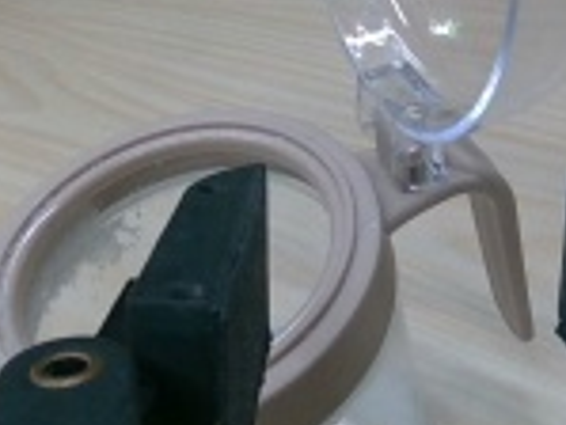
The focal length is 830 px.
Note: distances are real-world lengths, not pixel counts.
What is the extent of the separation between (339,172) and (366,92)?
0.017 meters

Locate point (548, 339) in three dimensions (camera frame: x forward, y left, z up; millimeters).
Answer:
(228, -75, -36)

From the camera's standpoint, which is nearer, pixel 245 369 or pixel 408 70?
pixel 245 369

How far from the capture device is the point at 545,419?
0.697 ft

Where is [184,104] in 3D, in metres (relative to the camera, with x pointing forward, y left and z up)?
(0.346, 0.040, 0.045)

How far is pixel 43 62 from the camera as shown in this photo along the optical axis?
393 millimetres

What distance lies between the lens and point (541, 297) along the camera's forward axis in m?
0.238

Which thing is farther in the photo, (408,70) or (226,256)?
(408,70)

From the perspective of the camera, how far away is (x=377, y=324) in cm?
14.4

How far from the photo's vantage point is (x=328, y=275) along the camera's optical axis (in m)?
0.141

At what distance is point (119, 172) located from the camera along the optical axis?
17.8 centimetres

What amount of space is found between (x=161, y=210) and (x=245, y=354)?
10.6 centimetres

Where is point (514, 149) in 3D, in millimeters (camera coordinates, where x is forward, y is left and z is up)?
(282, -81, 22)

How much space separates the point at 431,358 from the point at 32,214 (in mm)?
119

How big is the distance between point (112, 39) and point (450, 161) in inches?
10.74

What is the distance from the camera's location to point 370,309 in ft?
0.461

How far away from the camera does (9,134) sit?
14.10 inches

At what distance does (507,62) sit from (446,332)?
0.489 ft

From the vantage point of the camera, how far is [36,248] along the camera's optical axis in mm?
168

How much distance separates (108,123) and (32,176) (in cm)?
3.7
